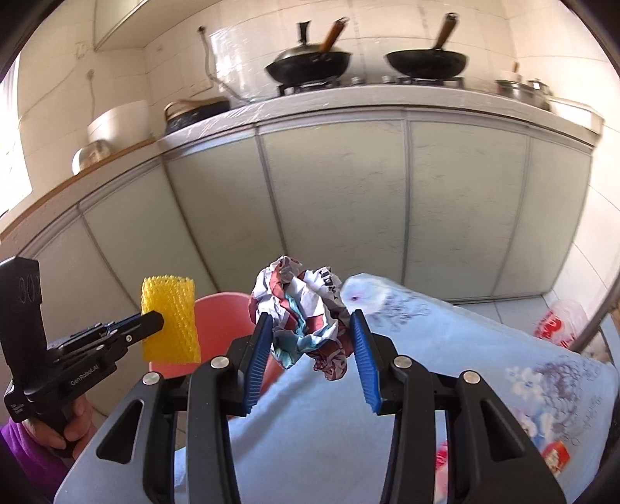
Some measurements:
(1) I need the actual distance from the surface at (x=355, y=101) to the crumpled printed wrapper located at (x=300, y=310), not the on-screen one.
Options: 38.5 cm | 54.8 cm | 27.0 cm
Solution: 54.8 cm
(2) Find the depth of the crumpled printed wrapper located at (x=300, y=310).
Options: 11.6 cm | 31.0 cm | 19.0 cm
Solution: 11.6 cm
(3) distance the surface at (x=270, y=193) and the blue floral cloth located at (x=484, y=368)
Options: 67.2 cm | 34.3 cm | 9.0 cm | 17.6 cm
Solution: 67.2 cm
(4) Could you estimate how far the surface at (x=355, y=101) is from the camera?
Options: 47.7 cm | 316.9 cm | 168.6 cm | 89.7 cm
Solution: 47.7 cm
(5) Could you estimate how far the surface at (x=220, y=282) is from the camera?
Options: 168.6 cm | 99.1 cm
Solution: 99.1 cm
